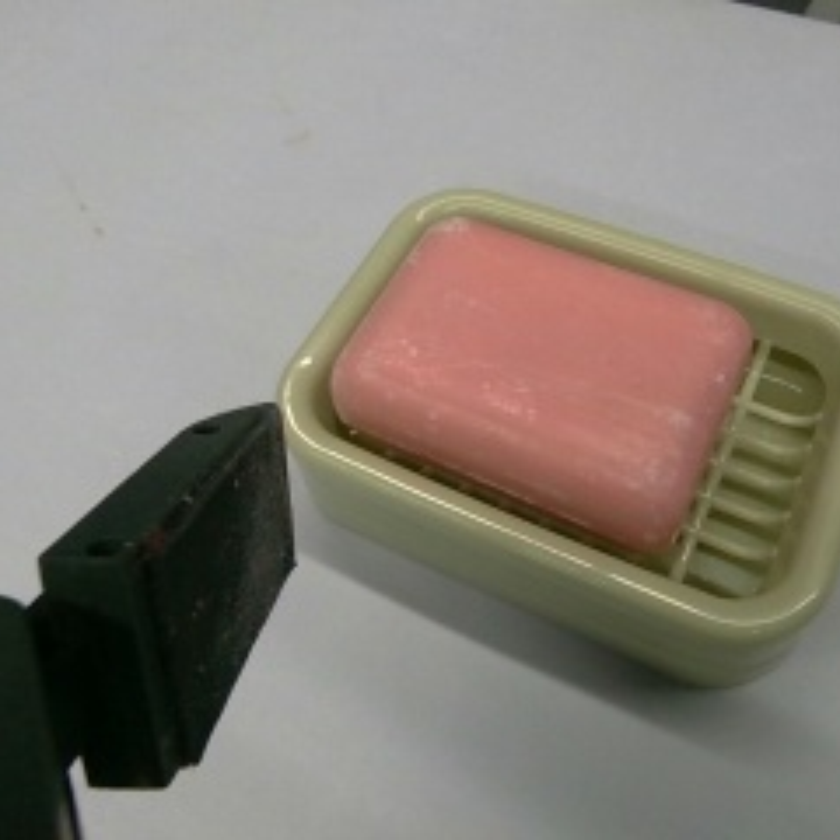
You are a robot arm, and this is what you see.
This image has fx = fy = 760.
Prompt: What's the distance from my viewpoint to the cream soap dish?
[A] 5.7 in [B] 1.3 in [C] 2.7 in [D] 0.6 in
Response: A

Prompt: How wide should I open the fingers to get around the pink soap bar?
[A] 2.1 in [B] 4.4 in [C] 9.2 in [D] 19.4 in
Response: A

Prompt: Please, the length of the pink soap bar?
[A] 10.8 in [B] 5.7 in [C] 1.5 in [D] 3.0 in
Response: D

